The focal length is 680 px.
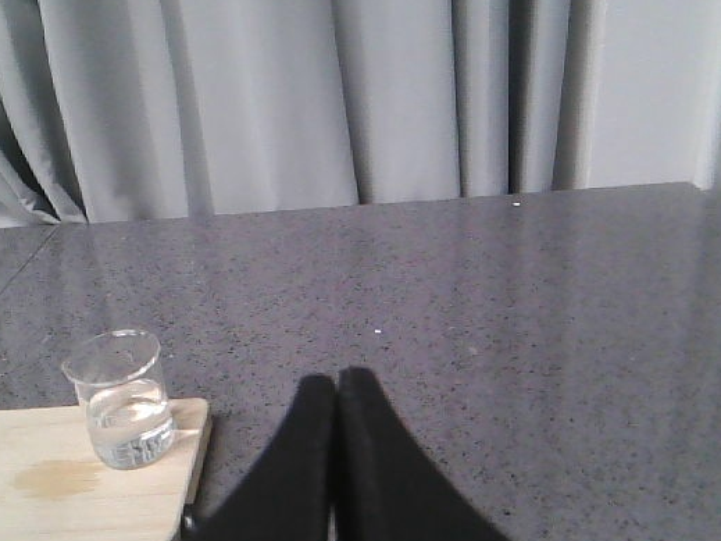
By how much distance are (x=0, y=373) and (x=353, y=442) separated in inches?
18.77

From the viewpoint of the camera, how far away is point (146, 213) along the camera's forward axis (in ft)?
2.414

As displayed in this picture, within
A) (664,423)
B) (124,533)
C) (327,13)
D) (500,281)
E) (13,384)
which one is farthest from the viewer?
(327,13)

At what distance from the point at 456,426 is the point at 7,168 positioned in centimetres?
52.5

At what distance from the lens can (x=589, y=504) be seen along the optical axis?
0.361m

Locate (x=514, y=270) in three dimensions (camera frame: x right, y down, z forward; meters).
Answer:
(0.131, 0.000, 0.583)

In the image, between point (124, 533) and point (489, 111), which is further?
point (489, 111)

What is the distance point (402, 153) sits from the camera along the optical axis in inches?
27.86

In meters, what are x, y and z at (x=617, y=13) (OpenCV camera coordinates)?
(0.245, -0.245, 0.647)

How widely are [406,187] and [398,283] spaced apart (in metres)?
0.181

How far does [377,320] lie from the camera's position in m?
0.524

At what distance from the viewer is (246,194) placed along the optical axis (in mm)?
734

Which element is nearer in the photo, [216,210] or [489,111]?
[489,111]

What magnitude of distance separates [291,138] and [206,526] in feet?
2.088

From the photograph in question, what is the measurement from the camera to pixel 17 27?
2.027 ft

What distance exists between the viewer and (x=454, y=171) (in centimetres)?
71.5

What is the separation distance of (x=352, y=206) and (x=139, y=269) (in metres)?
0.229

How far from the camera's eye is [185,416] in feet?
1.342

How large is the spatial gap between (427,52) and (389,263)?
0.215 metres

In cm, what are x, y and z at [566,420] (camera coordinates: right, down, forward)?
(12.3, 8.9, 41.6)

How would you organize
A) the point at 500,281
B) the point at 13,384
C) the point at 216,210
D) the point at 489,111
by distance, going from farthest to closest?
the point at 216,210, the point at 489,111, the point at 500,281, the point at 13,384

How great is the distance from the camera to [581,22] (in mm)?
666

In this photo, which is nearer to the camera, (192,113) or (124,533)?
(124,533)
